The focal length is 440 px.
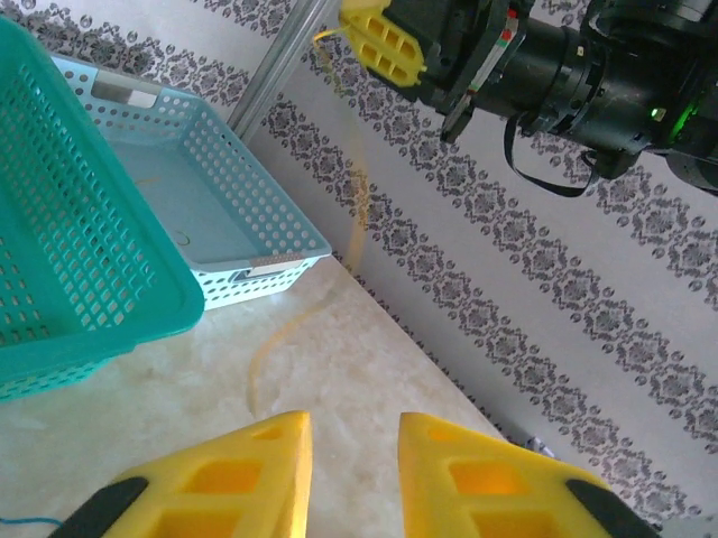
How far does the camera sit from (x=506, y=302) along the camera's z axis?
2.192 ft

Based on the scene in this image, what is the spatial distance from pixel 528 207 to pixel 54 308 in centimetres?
57.9

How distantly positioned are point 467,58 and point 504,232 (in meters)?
0.447

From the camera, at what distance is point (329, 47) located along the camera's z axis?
2.371 feet

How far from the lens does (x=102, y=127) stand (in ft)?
1.677

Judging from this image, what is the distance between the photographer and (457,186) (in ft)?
2.206

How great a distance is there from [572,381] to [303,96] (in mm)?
629

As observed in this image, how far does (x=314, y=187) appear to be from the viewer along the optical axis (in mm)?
779

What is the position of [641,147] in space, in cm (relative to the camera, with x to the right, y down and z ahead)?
(17.7, -7.7, 26.7)

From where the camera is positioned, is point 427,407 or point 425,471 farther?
point 427,407

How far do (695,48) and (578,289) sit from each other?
425 mm

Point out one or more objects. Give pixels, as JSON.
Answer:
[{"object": "thin yellow cable", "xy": [359, 197]}]

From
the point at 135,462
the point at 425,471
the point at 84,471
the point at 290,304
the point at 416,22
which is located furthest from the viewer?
the point at 290,304

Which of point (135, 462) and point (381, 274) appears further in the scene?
point (381, 274)

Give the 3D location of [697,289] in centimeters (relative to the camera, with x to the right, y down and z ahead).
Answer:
(44.4, 2.2, 56.0)

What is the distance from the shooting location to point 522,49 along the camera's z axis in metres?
0.245

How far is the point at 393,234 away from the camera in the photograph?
2.396ft

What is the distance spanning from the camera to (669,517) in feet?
2.027
